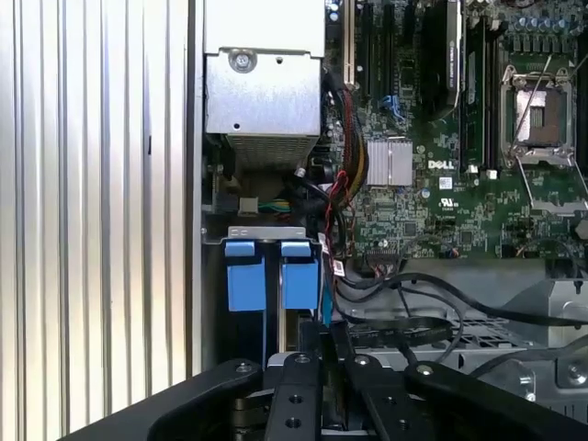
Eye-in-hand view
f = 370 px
Along the viewing direction, how far away is the motherboard near (432,197)? No need to be exact.
Answer: 36 cm
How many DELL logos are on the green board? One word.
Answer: One
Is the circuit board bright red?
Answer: No, the circuit board is green.
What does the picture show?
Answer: A robot gripper reaches into an open Dell computer with a green motherboard, cables, a metal box and blue plastic parts, beside a ribbed metallic surface.
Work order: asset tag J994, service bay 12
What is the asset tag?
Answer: J994
